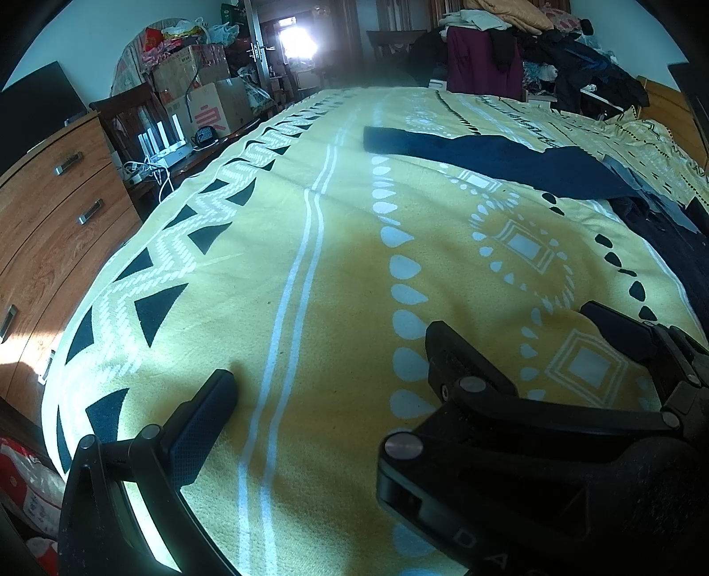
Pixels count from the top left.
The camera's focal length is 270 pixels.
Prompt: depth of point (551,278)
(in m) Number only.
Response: 0.332

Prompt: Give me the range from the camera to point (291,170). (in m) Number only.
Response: 0.635

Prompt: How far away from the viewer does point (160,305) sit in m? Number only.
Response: 0.313

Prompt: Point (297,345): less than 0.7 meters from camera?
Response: yes

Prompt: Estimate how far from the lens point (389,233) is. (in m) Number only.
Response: 0.400

